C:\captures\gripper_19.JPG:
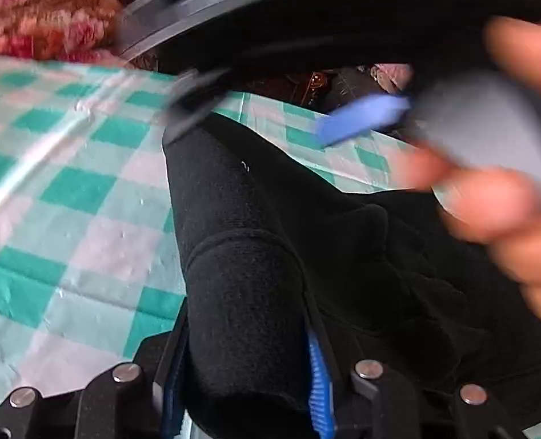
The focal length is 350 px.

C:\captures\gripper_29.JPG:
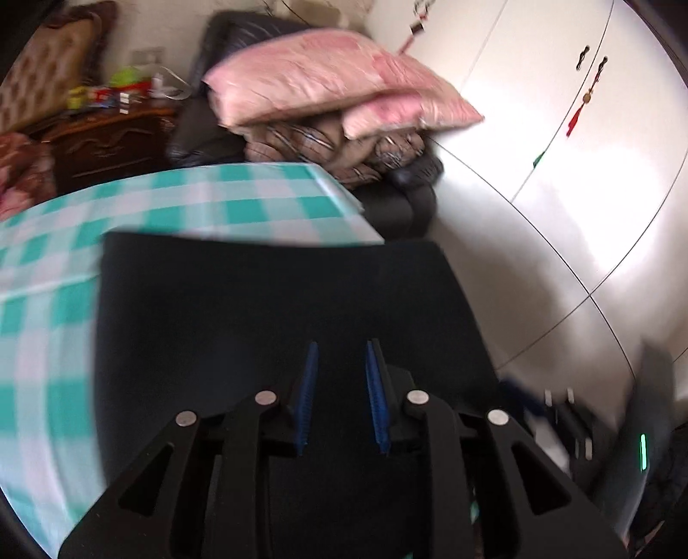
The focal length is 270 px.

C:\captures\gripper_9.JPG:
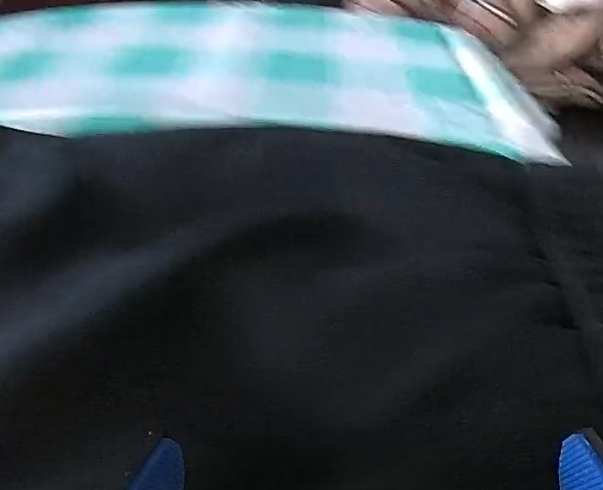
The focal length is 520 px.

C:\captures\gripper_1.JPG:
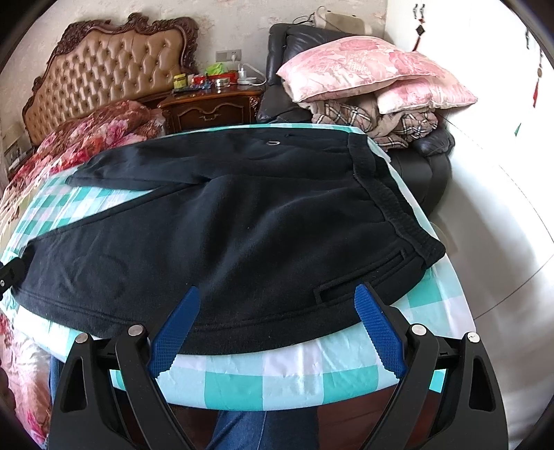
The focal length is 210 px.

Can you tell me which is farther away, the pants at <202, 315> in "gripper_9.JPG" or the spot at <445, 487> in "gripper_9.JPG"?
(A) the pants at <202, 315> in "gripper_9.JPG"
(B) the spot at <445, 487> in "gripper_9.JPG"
A

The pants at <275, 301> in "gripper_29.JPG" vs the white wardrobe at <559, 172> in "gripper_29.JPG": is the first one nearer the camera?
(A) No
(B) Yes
B

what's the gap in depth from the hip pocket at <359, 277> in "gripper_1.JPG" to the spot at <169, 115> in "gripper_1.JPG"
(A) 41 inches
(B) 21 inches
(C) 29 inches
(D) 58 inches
C

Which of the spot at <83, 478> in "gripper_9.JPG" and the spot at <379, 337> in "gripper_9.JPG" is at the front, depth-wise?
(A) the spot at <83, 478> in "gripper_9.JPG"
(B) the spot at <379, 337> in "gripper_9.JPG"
A

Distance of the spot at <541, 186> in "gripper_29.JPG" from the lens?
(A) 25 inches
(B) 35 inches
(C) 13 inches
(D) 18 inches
A

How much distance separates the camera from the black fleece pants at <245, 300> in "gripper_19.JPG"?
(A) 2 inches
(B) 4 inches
B

